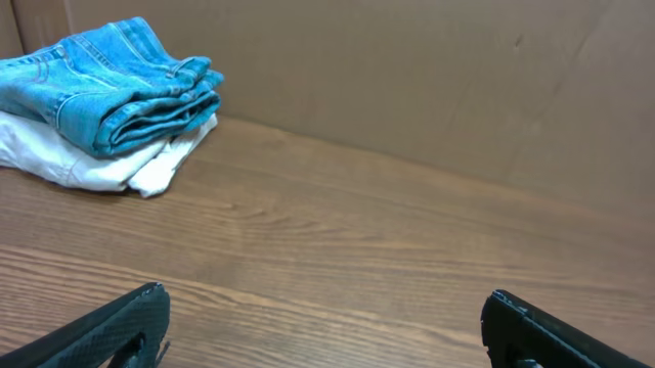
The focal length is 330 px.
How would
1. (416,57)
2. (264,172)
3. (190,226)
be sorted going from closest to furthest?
(190,226) → (264,172) → (416,57)

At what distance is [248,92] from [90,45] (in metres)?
0.23

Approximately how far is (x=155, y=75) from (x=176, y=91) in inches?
2.83

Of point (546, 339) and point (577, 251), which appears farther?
point (577, 251)

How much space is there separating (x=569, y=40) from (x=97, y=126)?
0.66 meters

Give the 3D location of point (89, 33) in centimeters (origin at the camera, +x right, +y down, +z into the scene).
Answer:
(-31.6, -20.1, 43.3)

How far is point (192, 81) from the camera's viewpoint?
41.9cm

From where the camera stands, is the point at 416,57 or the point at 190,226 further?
the point at 416,57

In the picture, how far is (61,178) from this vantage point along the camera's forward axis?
33.4 cm

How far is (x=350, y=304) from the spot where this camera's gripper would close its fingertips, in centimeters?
23.1

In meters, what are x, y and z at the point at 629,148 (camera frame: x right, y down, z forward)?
(0.556, -0.068, 0.609)

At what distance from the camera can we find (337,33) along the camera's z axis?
20.87 inches

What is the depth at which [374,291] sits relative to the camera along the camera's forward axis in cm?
33.3

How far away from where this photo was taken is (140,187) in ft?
1.17

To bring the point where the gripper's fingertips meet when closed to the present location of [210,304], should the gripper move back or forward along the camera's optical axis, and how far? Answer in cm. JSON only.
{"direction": "forward", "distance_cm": 18.0}

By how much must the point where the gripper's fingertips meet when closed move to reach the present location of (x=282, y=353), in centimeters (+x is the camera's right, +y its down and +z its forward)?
(-3.5, 9.6, 16.0)

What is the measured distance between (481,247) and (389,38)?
348mm

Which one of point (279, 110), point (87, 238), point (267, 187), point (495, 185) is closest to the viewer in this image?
point (87, 238)

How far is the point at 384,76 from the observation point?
561 millimetres

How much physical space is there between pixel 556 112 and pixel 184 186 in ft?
2.02

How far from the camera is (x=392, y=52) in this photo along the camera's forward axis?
1.775ft

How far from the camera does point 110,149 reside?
32.4cm

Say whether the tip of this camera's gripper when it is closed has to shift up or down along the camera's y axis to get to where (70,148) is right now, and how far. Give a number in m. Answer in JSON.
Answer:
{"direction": "up", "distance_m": 0.071}

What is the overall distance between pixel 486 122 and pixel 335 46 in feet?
0.99

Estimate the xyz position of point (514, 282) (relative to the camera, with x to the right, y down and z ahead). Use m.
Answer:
(0.225, 0.118, 0.401)

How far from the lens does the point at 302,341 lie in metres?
0.27
